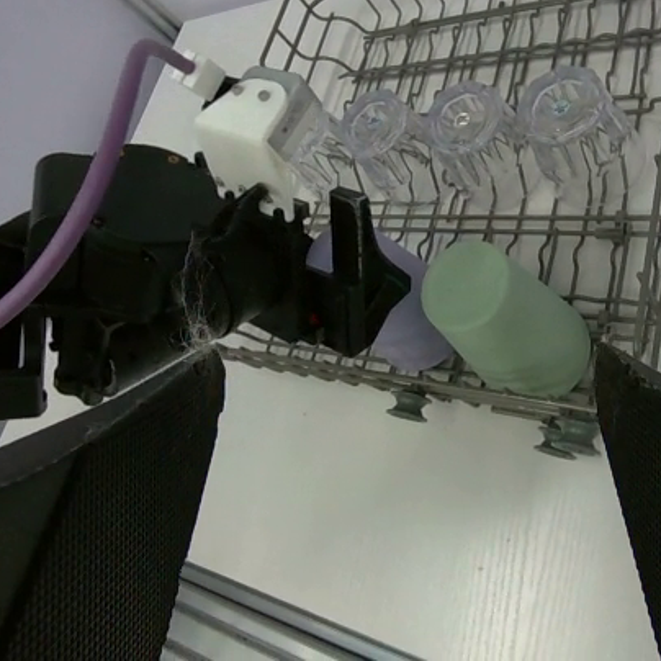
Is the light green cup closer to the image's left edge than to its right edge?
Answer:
no
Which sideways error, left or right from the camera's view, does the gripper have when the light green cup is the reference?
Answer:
left
